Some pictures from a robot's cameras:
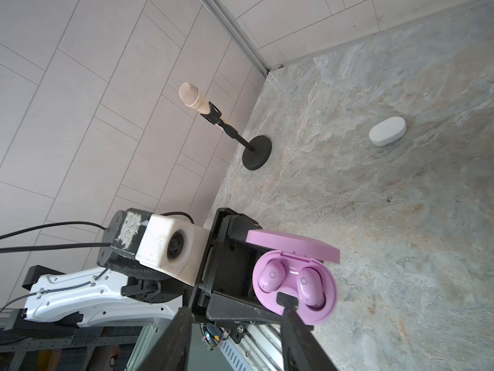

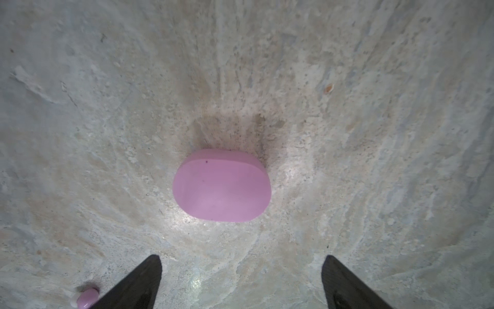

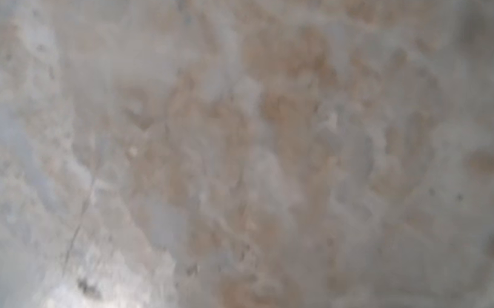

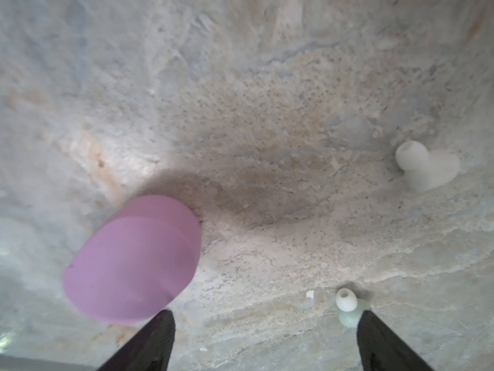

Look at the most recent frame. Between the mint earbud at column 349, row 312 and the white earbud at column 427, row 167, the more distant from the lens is the mint earbud.
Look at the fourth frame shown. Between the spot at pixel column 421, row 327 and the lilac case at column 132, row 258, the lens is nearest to the lilac case at column 132, row 258.
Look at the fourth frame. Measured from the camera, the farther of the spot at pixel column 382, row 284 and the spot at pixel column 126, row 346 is the spot at pixel column 382, row 284.
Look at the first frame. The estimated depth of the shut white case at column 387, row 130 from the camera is four hundred thirty-one millimetres.
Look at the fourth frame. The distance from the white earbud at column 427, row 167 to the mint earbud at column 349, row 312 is eighty-nine millimetres.
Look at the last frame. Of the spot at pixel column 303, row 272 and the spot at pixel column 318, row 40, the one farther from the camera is the spot at pixel column 303, row 272.
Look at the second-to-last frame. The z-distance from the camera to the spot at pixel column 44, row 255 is eighty-eight millimetres.
